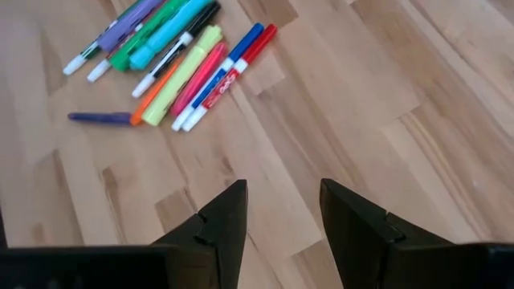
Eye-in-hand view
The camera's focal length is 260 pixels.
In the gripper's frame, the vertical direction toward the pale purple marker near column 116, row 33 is up.
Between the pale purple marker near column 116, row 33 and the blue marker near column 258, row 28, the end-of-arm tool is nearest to the blue marker.
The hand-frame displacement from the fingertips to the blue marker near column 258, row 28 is 0.013 m to the left, 0.074 m up and 0.192 m forward.
